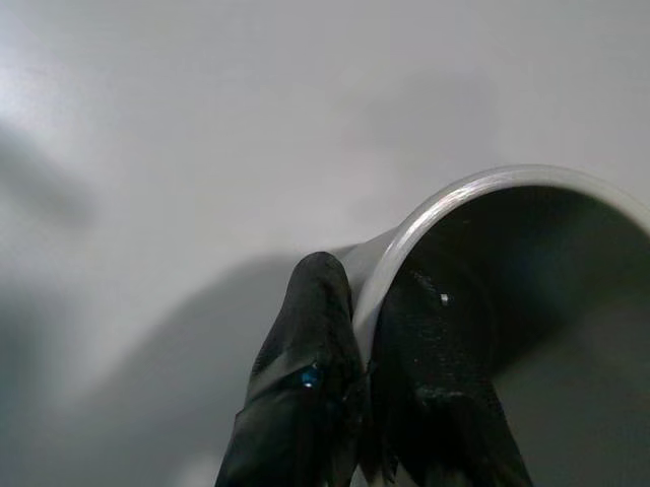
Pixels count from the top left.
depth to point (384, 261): 8 cm
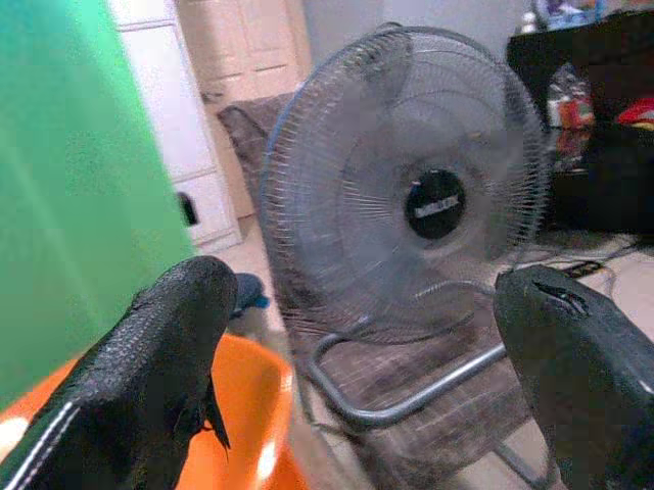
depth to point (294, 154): 47 cm
